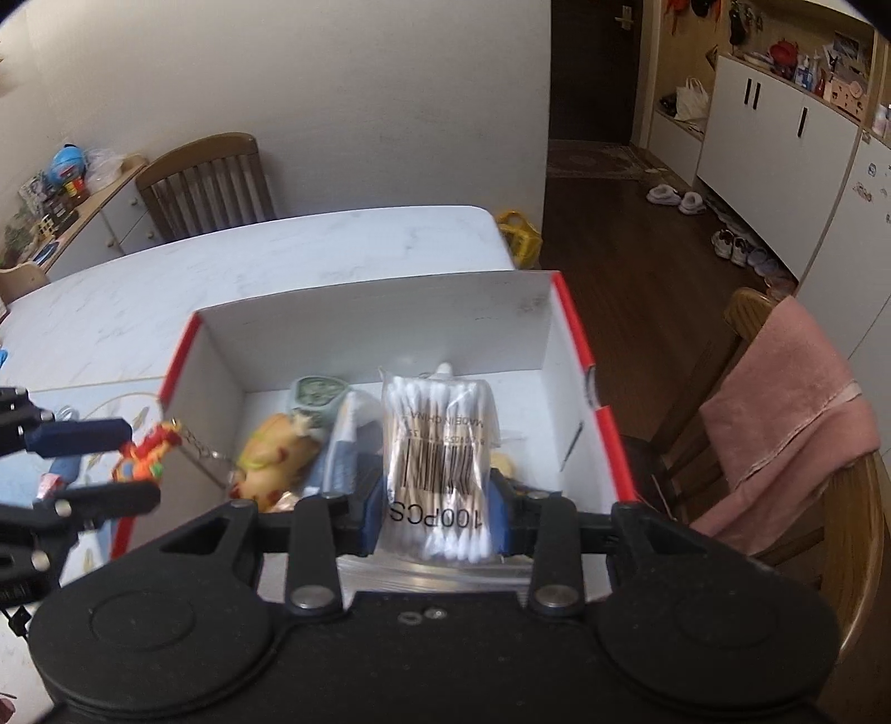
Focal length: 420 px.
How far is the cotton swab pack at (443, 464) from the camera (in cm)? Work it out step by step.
Real span: about 3.7 cm
Endpoints: (383, 464), (490, 464)
Apparent span = 490 - 383 = 107 px
Distance = focal length * real span / apparent span = 420 * 3.7 / 107 = 14.5 cm
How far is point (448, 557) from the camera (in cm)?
12.8
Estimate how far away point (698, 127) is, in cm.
177.0
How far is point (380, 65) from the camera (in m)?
0.900
